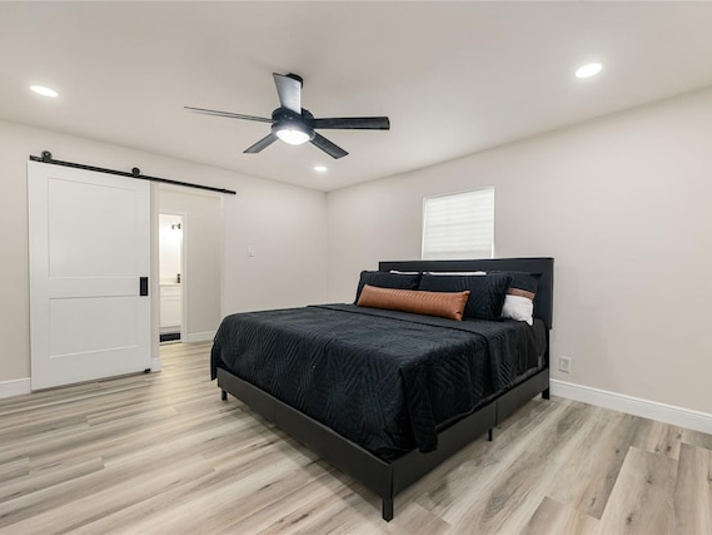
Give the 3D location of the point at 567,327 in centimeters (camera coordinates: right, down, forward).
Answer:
(190, 54, 288)

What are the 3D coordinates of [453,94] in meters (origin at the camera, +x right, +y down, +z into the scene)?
(0.72, -1.27, 2.39)

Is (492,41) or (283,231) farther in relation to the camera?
(283,231)

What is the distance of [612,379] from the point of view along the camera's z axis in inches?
104

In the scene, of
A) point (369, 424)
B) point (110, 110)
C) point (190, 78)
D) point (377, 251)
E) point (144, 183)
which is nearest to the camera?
point (369, 424)

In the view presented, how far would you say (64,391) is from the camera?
3093mm

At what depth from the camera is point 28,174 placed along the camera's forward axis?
3.04 meters

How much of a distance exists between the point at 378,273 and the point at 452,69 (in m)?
2.11

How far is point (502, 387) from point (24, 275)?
13.4ft

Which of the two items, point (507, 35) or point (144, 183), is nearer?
point (507, 35)

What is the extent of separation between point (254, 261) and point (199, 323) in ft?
5.58

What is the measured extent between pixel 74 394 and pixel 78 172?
2087 mm

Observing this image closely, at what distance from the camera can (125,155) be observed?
3.54 metres

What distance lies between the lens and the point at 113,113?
9.08 ft

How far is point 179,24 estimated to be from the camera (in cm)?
176

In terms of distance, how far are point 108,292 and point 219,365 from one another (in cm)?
159

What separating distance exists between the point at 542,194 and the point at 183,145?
3633 mm

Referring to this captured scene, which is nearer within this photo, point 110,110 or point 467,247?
point 110,110

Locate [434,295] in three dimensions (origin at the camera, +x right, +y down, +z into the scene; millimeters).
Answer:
(688, 239, 2818)

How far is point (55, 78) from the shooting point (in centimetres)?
228

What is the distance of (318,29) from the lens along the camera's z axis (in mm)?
1766

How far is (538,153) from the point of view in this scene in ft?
10.1

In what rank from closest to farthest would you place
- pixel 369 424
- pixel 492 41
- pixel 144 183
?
pixel 369 424
pixel 492 41
pixel 144 183
